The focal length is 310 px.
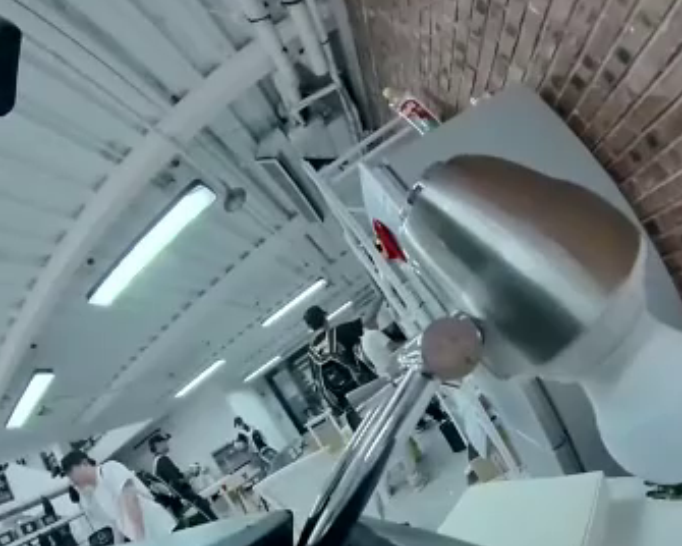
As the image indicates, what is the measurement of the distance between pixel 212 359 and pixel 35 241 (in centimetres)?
276.5

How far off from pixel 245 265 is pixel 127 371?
2.32 m

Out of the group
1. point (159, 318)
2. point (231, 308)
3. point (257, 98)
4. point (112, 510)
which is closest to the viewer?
point (112, 510)

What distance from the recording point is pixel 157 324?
3479mm

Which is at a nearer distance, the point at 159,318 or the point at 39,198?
the point at 39,198

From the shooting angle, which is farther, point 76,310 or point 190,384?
point 190,384

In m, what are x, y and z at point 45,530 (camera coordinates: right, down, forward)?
(-3.883, 3.051, 1.968)

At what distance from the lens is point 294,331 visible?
3991mm

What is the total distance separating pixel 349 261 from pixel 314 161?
2.02 metres

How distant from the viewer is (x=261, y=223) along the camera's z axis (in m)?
3.35

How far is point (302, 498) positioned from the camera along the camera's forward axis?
4.069 ft

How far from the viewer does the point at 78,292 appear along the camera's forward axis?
219.7cm

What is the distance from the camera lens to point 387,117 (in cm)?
210.4

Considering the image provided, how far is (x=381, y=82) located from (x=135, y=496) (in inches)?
118.98

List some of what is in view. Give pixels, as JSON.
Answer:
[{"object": "thin chrome arm rod", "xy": [336, 496]}, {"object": "shade", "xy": [520, 259]}]

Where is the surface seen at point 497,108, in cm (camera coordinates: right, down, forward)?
(42.6, -46.7, 81.4)

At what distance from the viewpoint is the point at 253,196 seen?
2917 millimetres

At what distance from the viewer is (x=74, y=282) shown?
2095 mm
